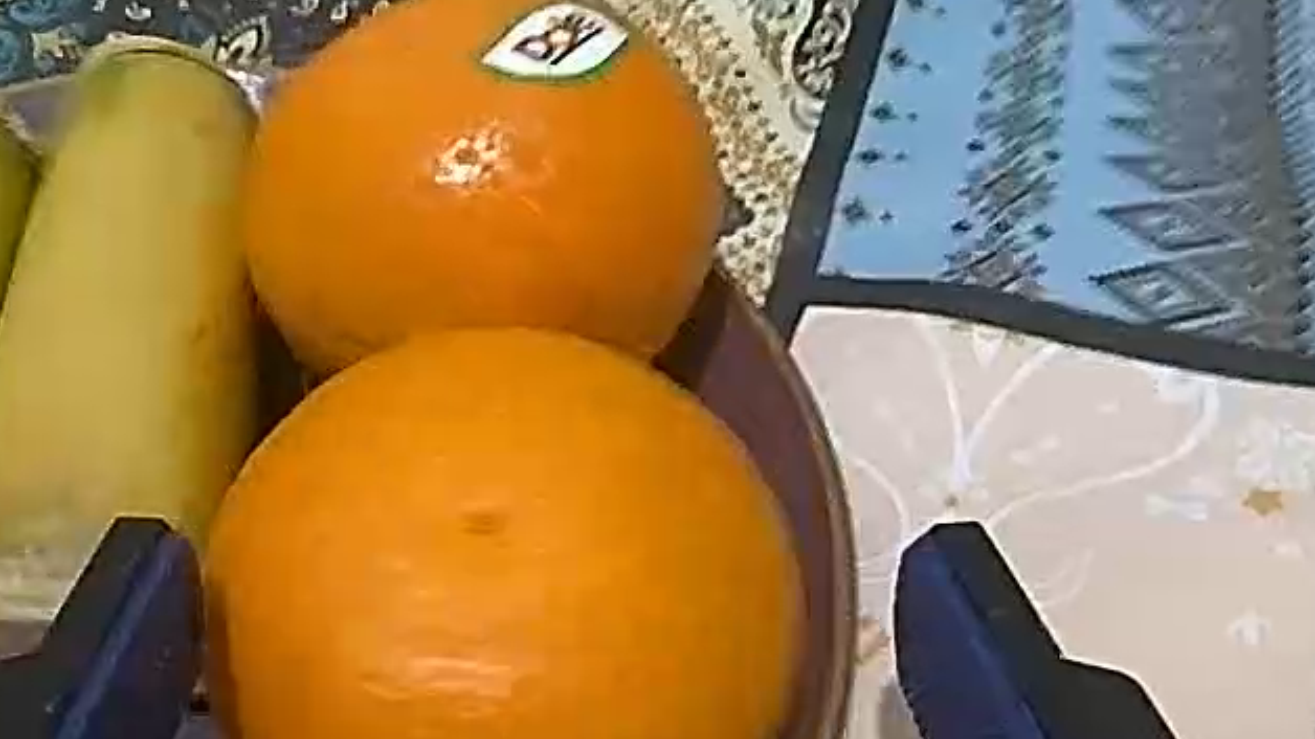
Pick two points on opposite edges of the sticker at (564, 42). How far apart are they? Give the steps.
True size: about 1.7 cm
Endpoints: (493, 42), (627, 42)
Size in the image = 627 - 493 = 134 px
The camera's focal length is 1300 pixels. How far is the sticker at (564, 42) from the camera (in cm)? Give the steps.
Depth = focal length * true size / size in the image = 1300 * 1.7 / 134 = 16.5 cm
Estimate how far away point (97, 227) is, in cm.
17.2
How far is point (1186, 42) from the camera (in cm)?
23.8
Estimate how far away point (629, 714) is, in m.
0.12
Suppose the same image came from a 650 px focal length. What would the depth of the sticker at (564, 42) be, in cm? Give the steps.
Depth = focal length * true size / size in the image = 650 * 1.7 / 134 = 8.2 cm
